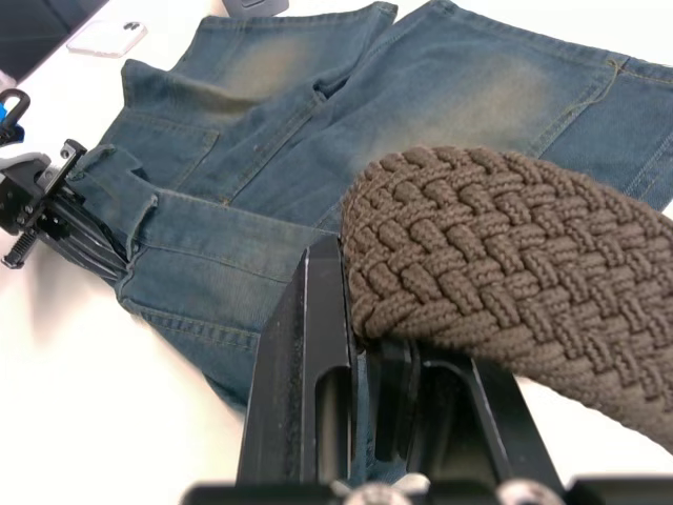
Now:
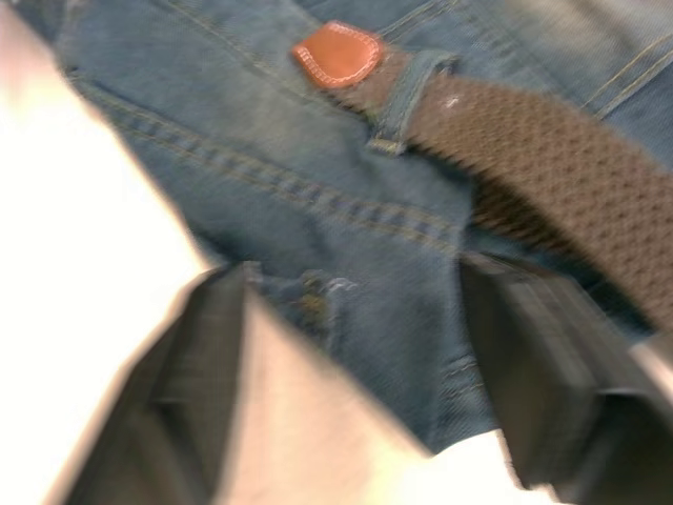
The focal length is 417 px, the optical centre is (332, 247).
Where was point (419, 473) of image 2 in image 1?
out of view
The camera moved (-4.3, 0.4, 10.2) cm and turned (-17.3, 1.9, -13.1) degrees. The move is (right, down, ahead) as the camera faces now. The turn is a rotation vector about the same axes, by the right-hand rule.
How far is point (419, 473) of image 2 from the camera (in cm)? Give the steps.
In image 1: out of view, so can't triangulate
Depth by eye ≈ 12.2 cm
